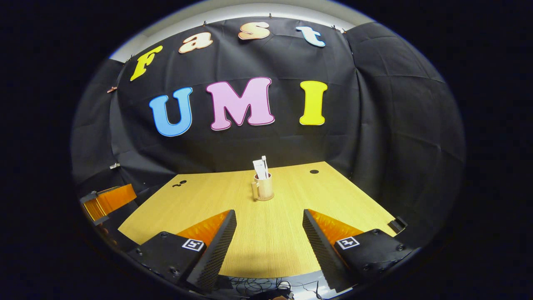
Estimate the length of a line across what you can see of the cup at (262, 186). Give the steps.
Real size ≈ 8.5 cm
Opposite edges: (251, 188), (271, 186)
Apparent size = sqrt((271 - 251)^2 + (188 - 186)^2) = 20 px
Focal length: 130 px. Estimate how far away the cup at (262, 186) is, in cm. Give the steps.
Depth = focal length * real size / apparent size = 130 * 8.5 / 20 = 55.2 cm
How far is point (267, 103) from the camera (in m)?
0.683
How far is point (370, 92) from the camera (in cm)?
59.1
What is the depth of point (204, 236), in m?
0.081
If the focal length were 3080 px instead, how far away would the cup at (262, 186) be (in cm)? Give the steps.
Depth = focal length * real size / apparent size = 3080 * 8.5 / 20 = 1309.0 cm
